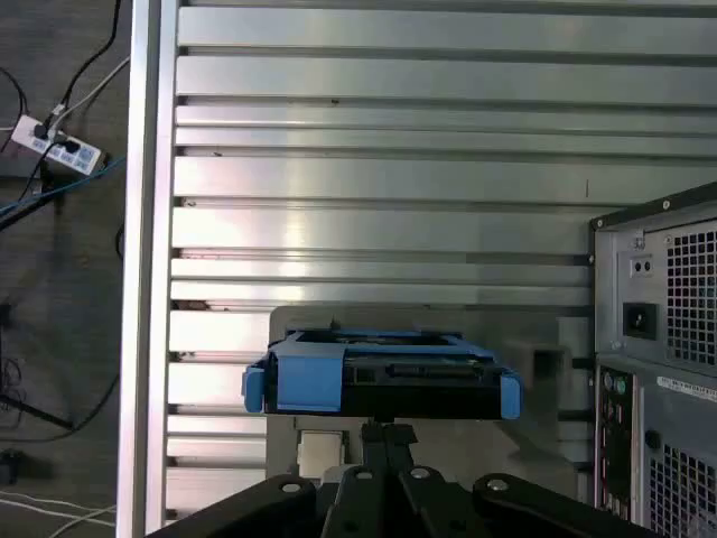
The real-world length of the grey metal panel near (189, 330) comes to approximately 7.6 cm.
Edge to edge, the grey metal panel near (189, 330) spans 3.0 cm.
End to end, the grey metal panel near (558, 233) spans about 32.1 cm.
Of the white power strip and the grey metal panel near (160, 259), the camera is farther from the white power strip.
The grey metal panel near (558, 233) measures 2.9 cm across.
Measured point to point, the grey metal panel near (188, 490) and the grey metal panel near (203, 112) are 29.3 cm apart.
